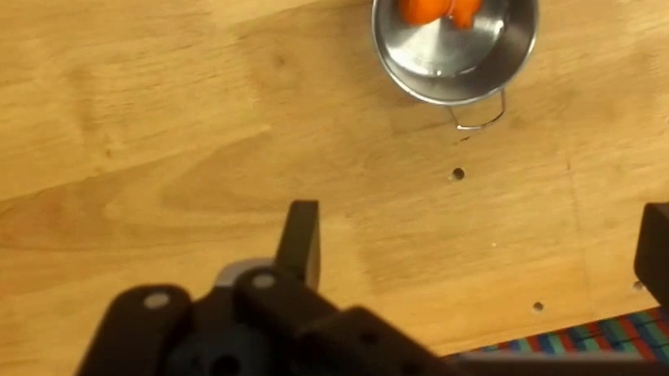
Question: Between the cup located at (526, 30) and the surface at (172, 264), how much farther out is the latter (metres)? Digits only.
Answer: 0.108

